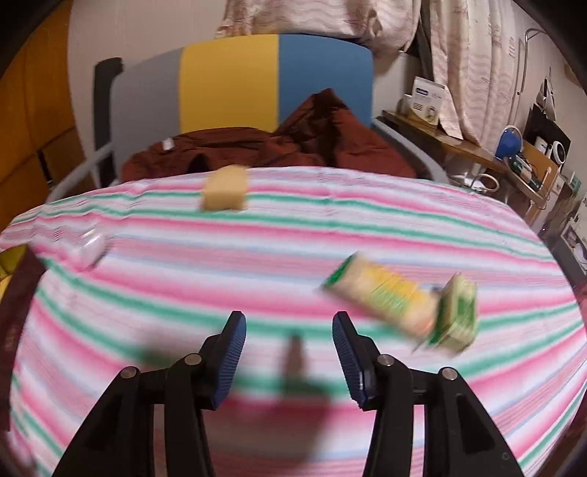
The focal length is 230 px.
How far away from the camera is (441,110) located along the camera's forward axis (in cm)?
70.2

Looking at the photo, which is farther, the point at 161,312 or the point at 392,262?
the point at 392,262

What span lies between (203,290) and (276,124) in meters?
0.75

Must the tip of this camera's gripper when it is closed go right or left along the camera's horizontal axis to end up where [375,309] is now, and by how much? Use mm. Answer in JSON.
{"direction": "right", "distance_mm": 68}

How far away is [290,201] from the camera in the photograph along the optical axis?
285 mm

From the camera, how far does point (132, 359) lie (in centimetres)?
13.4

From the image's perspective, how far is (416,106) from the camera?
753mm

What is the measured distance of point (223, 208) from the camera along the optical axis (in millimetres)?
264

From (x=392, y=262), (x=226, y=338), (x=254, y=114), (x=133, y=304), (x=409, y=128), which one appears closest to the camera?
(x=226, y=338)

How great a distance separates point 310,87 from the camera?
2.145 feet

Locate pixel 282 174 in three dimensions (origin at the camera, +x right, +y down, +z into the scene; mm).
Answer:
(-9, -128, 336)

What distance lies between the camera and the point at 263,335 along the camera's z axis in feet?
0.54

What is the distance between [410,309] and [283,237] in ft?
0.48

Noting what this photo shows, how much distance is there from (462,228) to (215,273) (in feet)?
1.16

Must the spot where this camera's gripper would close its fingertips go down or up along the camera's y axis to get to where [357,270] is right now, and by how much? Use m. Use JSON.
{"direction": "up", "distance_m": 0.025}

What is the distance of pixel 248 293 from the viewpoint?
190 millimetres

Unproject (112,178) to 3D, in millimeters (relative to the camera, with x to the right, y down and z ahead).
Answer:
(-838, -369, 778)

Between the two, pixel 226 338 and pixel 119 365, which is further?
pixel 119 365

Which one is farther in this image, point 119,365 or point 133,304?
point 133,304

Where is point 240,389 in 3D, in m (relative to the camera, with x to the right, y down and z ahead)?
(-0.033, 0.091, 0.133)

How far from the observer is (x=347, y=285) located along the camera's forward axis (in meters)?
0.18

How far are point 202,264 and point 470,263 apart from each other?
1.053 feet

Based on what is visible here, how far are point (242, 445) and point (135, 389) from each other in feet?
0.31

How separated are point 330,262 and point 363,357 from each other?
0.15 meters

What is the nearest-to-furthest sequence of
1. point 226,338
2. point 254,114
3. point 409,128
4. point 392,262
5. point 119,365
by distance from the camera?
point 226,338, point 119,365, point 392,262, point 254,114, point 409,128

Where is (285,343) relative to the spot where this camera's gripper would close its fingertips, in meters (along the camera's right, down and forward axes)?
(-0.003, 0.029, 0.031)

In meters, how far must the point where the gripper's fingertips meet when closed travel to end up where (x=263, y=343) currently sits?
0.05
